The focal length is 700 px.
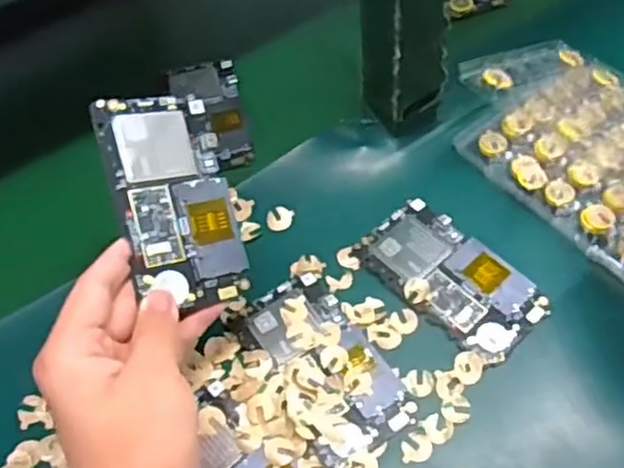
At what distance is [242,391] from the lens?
436 millimetres

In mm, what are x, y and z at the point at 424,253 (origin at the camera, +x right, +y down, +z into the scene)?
(78, 14, 479)

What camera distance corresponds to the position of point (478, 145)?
522 mm

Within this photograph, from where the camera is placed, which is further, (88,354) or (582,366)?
(582,366)

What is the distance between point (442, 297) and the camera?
0.46 metres

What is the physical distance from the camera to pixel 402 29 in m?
0.45

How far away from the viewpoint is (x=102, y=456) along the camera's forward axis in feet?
1.04

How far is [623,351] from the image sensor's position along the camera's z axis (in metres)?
0.44

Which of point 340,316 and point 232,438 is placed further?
point 340,316

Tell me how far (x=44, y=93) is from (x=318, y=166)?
15.89 inches

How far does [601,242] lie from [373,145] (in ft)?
0.59

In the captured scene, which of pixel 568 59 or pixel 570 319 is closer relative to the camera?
pixel 570 319

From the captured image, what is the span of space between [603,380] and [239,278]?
0.24 meters

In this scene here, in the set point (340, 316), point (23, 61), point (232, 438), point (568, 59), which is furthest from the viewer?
point (23, 61)

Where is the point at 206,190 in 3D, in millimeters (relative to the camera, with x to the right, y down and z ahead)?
(-62, -26, 412)

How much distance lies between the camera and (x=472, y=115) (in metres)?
0.53

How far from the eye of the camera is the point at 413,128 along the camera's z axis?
535mm

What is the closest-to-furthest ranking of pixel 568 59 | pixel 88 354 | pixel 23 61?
1. pixel 88 354
2. pixel 568 59
3. pixel 23 61

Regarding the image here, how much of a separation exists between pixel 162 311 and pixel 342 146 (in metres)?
0.23

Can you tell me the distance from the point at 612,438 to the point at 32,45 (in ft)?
2.20

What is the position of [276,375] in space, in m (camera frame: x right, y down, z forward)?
(-0.022, 0.089, 0.438)

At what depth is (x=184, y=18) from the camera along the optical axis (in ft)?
2.75

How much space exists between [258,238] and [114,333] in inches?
6.35
